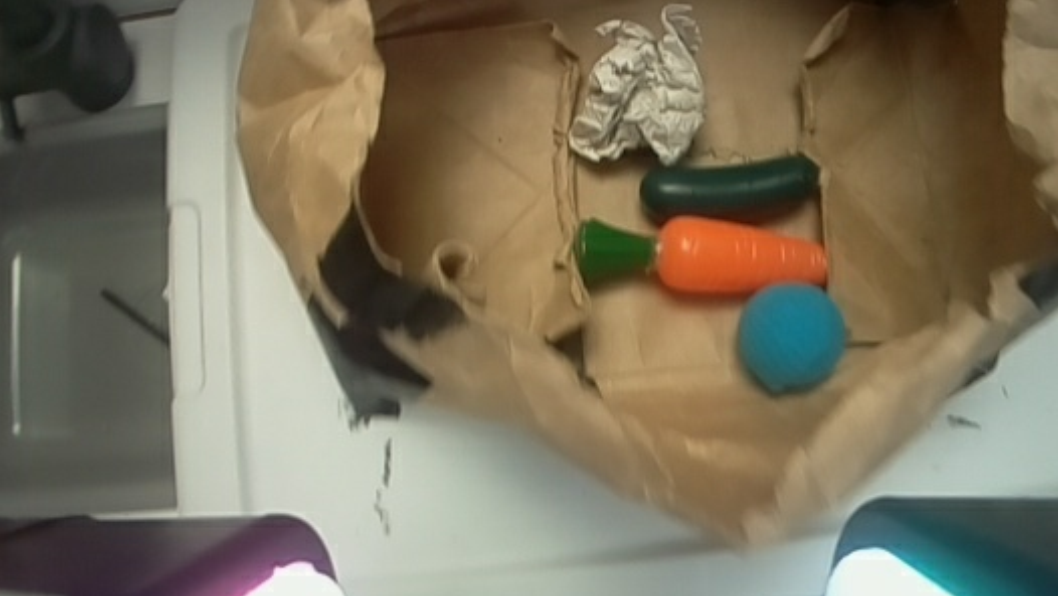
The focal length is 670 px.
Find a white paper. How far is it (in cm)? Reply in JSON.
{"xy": [642, 101], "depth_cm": 25.1}
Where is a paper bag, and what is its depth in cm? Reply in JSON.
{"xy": [423, 45], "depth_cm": 27.6}
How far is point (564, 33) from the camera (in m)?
0.28
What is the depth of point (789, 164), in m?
0.26
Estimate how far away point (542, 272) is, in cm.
26.5
